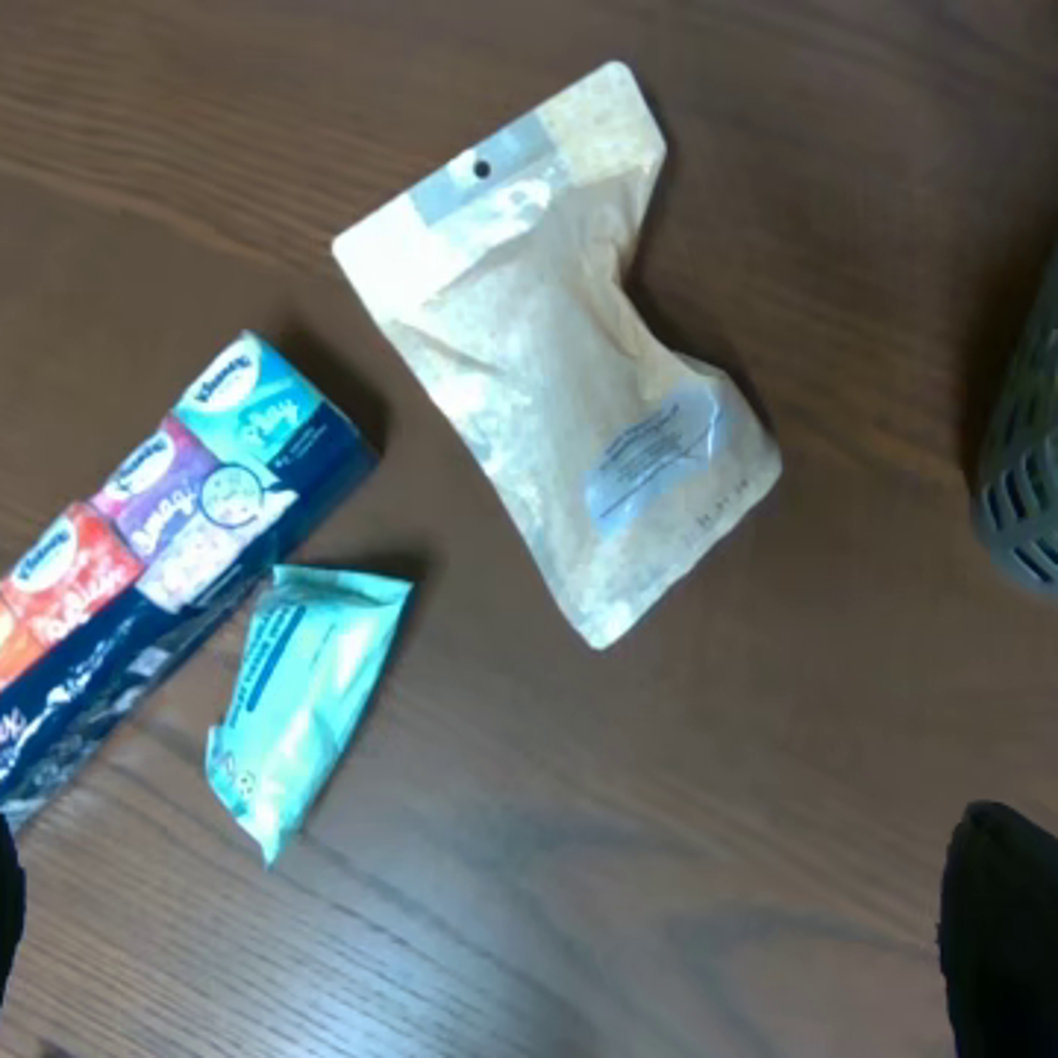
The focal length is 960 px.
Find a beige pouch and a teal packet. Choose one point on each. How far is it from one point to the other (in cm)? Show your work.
Beige pouch: at (615, 436), depth ~ 39.6 cm
Teal packet: at (327, 615), depth ~ 39.6 cm
Difference in the image plane ~ 14.0 cm
Depth difference = 39.6 - 39.6 = 0.0 cm
Distance = sqrt(difference in the image plane**2 + depth difference**2) = sqrt(14.0**2 + 0.0**2) = 14.0 cm
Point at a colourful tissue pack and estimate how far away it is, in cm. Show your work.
Location: (151, 556)
Opposite edges: (33, 547), (163, 674)
Size in the image = sqrt((163 - 33)**2 + (674 - 547)**2) = 182 px
Actual size ~ 7.9 cm
Depth = focal length * actual size / size in the image = 960 * 7.9 / 182 = 41.7 cm
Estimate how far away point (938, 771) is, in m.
0.394
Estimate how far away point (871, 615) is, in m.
0.411
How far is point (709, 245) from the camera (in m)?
0.456
